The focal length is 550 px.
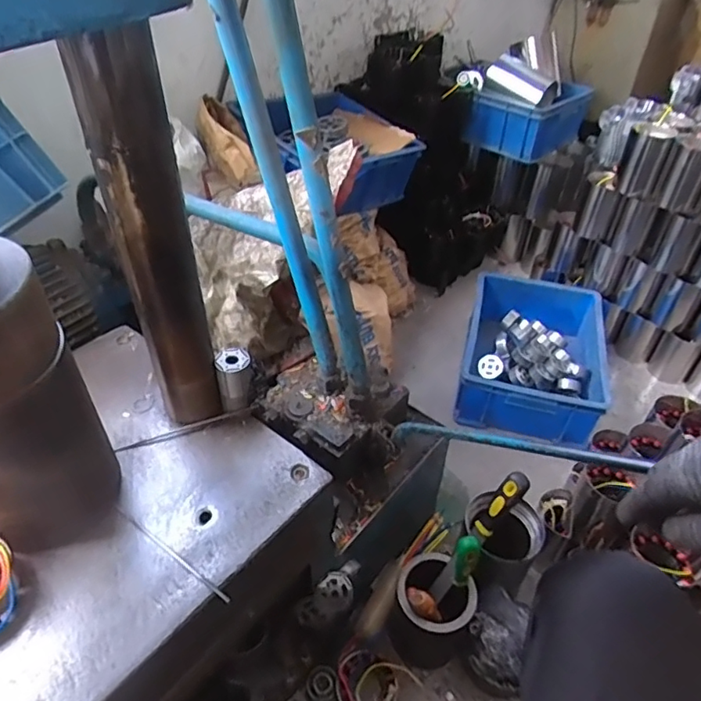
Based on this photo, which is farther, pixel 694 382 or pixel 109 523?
pixel 694 382

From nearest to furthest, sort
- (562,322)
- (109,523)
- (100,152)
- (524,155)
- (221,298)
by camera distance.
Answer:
(100,152), (109,523), (221,298), (562,322), (524,155)

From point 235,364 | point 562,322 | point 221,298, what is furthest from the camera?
point 562,322

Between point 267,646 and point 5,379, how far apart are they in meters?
0.528

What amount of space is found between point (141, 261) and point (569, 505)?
79.2 centimetres

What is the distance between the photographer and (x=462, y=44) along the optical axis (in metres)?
1.815

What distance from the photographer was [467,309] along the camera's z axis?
1.568 meters

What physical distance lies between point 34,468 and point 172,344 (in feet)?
0.536

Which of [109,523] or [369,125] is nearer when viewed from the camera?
[109,523]

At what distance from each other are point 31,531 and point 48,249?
1.604ft

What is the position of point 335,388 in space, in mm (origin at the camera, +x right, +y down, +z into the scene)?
(-21, 52, 760)

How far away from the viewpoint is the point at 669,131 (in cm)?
119.9

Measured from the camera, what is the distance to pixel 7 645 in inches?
17.70

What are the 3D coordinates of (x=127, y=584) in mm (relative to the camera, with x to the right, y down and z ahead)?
(-198, 207, 486)

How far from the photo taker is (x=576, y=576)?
1.476 feet

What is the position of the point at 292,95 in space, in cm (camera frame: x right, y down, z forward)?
(-5.4, -23.8, 51.3)

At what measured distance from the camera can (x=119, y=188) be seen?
0.435 metres

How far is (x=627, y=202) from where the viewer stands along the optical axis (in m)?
1.246

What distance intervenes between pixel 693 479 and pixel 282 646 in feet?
1.927

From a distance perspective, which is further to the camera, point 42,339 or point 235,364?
point 235,364

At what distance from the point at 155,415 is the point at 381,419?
0.967 ft

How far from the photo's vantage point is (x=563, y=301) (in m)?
1.385

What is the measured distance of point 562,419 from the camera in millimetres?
1123
